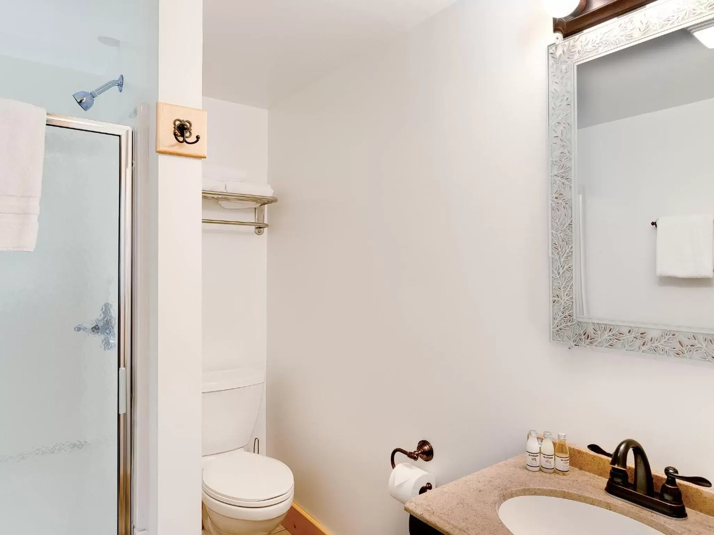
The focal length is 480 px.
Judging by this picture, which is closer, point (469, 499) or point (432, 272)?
point (469, 499)

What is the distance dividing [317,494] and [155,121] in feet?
6.43

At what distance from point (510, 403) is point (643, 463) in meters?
0.46

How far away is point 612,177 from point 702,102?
25 centimetres

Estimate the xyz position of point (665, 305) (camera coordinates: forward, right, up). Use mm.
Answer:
(1225, 769, -96)

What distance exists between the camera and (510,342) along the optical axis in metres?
1.58

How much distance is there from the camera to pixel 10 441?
154 centimetres

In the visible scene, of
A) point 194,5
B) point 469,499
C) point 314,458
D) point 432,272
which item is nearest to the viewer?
point 469,499

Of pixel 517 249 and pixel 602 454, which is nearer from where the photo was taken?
pixel 602 454

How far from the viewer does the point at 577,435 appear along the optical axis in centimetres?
139

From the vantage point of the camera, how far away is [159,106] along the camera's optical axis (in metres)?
1.34

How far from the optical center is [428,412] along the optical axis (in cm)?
185

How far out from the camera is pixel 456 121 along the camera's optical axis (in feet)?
5.80

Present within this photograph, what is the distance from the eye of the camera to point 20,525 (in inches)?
59.2

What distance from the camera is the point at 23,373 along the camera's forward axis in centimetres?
153

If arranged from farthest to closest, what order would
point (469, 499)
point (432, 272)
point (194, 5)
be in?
point (432, 272)
point (194, 5)
point (469, 499)

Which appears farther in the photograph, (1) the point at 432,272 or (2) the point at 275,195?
(2) the point at 275,195

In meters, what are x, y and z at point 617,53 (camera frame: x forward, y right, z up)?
(1.32, 0.70, 0.58)

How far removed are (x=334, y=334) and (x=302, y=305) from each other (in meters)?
0.33

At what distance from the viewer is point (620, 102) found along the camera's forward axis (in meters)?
1.32

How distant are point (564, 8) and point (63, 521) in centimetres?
213

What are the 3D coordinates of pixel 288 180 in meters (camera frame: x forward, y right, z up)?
(2.75, -0.39, 0.49)

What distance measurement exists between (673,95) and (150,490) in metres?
1.75
